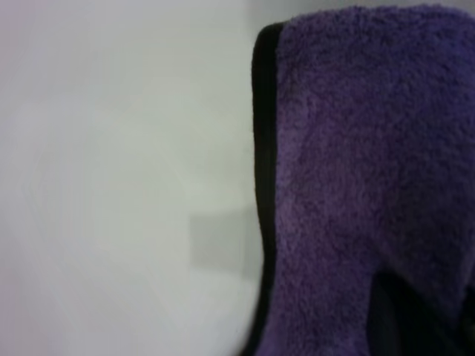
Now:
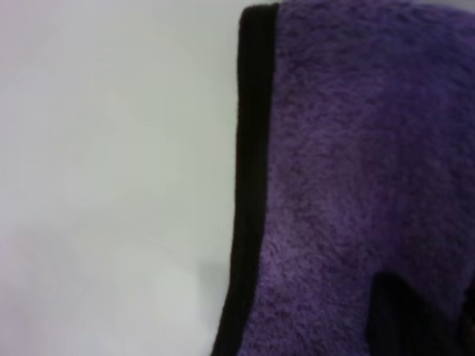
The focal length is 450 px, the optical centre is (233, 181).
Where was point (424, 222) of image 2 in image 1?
moved
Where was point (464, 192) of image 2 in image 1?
moved
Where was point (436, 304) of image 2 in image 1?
on the gripper
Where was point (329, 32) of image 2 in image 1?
moved
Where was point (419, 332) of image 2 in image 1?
on the gripper
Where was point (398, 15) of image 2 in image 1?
moved
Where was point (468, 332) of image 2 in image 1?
on the gripper
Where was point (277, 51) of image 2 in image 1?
moved
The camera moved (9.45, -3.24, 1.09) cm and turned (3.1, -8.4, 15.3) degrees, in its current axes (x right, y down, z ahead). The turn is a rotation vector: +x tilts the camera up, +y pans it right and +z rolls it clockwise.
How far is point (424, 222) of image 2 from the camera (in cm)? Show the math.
Match in image 1: it moved, so can't triangulate
Depth ≈ 12.0 cm
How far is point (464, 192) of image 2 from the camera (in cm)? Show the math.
Match in image 1: it moved, so can't triangulate
Depth ≈ 11.5 cm
